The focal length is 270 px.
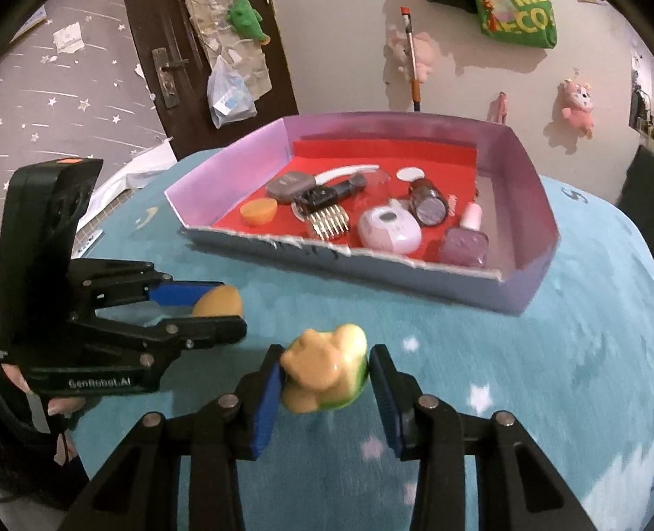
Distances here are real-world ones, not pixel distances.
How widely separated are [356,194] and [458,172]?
0.12 m

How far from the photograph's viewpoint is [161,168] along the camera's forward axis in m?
0.70

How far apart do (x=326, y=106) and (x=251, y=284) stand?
135.5cm

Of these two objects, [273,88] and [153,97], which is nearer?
[153,97]

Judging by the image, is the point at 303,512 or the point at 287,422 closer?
the point at 303,512

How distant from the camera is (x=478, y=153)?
0.26 metres

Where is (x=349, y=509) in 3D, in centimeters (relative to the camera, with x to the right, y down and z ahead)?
(1.1, 11.3, 8.4)

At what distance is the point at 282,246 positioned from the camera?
17.8 centimetres

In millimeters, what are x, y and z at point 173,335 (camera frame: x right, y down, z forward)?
(-79, 35, 117)

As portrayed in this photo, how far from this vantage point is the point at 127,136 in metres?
0.56

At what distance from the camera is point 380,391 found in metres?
0.09

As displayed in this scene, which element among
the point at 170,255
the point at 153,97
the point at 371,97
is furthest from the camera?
the point at 371,97

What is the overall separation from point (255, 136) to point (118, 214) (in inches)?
15.30

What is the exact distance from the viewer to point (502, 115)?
800 mm

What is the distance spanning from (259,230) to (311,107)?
1330 millimetres

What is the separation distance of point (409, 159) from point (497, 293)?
0.740ft

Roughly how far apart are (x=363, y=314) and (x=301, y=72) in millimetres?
1452

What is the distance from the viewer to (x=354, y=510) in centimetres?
8.4

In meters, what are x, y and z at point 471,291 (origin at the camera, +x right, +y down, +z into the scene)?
(0.084, 0.014, 0.137)

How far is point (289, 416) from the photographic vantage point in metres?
0.12

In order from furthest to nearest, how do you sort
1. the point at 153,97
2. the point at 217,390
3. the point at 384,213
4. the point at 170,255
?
the point at 153,97
the point at 170,255
the point at 384,213
the point at 217,390

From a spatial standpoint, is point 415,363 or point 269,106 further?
point 269,106

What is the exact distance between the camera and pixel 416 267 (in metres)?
0.14
